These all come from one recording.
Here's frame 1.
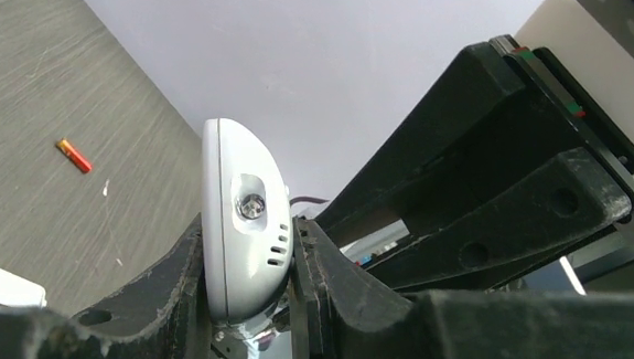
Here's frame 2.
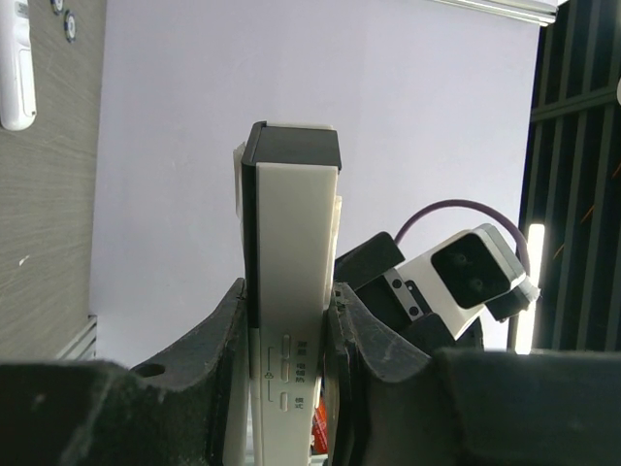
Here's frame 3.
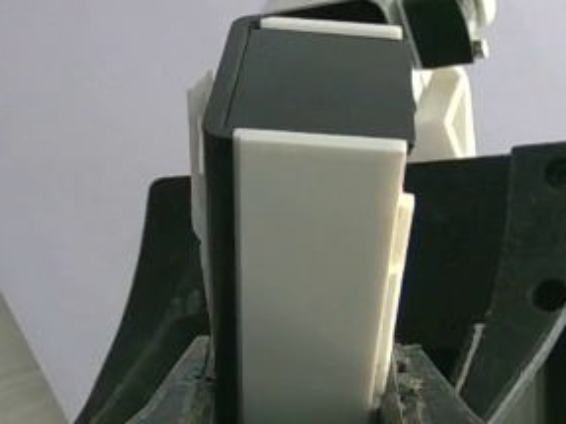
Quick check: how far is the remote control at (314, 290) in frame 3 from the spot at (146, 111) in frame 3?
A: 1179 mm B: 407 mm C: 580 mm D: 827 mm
D

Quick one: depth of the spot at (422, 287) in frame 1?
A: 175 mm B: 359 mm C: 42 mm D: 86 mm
A

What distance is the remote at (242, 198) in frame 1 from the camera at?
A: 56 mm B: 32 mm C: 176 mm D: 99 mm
D

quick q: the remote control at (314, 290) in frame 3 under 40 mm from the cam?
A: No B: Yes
A

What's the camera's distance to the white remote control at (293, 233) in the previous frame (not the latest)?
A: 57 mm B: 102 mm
B

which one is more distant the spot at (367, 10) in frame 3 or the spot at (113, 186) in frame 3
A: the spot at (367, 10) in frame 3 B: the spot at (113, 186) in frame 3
B

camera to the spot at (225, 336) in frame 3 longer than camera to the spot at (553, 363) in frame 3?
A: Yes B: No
B

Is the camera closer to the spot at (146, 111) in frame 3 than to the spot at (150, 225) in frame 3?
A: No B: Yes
A

